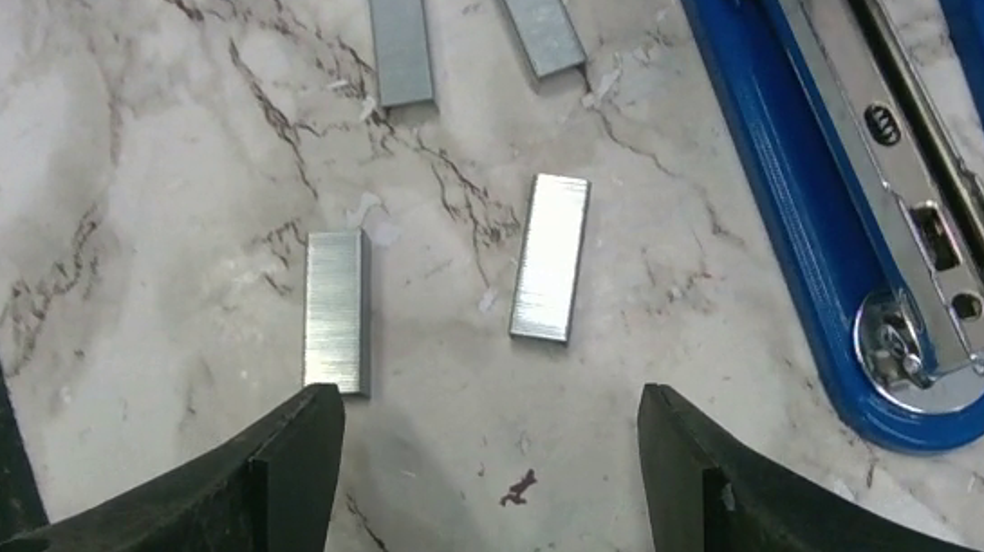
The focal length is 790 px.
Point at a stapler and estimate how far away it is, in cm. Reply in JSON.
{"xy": [907, 278], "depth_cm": 14.2}
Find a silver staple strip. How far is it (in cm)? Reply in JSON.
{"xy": [562, 193], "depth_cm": 17.0}
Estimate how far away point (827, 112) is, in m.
0.153
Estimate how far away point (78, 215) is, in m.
0.181
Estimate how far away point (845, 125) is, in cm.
14.9
